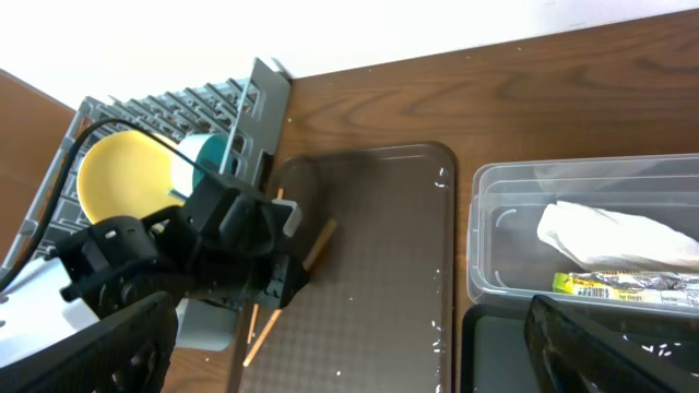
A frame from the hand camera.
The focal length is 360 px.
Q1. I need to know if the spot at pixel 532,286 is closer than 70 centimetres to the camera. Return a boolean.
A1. True

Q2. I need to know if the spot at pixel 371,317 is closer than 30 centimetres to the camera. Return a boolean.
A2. False

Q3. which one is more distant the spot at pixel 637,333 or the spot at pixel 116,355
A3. The spot at pixel 637,333

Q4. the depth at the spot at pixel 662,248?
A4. 34.6 centimetres

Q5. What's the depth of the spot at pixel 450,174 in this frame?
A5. 48.4 centimetres

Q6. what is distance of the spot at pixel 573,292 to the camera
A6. 35.5 centimetres

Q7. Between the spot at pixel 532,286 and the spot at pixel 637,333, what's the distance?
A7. 9.6 centimetres

